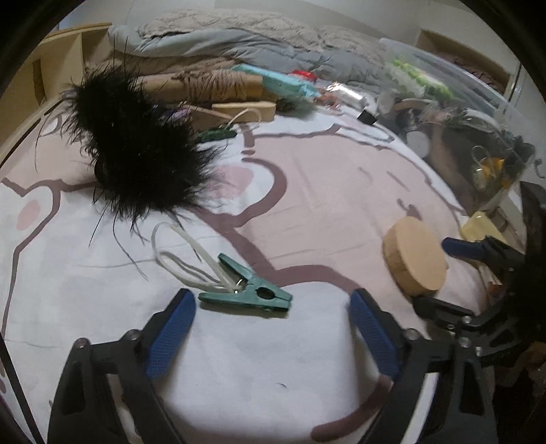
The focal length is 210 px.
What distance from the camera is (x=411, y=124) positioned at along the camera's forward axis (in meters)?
0.29

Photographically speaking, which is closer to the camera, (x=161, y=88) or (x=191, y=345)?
(x=191, y=345)

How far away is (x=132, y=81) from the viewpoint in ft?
0.42

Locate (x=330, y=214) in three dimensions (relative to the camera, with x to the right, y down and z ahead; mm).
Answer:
(47, -16, 162)

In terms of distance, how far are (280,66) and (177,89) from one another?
51.8 centimetres

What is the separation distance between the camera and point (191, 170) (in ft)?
0.56

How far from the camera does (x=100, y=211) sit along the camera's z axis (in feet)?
0.43

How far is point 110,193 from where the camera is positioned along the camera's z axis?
0.470 feet

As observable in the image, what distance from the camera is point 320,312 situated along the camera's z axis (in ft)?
0.37

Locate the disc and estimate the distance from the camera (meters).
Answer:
(415, 258), 0.127 meters

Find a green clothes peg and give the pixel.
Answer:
(249, 295)

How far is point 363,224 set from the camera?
6.35 inches

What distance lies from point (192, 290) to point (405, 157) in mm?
344

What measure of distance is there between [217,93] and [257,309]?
0.27 m

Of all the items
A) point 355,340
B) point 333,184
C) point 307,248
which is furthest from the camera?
point 333,184

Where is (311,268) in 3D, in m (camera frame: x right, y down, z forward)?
(0.025, 0.022, 0.131)

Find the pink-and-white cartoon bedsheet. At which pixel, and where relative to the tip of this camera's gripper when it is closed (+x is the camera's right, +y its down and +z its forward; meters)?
(307,178), offset (0.034, -0.087, 0.058)

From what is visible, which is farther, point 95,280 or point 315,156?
point 315,156

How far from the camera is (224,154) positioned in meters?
0.20

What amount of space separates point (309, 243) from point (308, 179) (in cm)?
7.3
